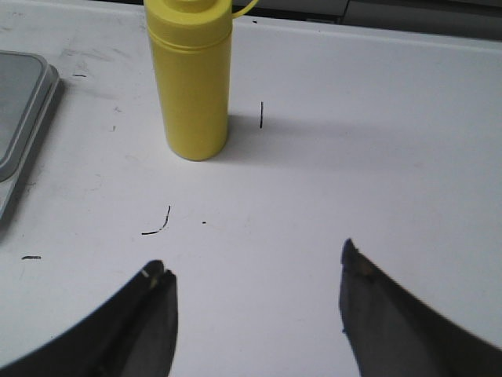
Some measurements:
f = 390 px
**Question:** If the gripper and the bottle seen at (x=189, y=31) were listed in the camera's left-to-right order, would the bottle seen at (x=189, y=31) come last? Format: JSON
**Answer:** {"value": "no"}

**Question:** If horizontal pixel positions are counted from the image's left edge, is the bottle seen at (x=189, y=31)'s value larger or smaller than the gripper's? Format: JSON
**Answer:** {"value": "smaller"}

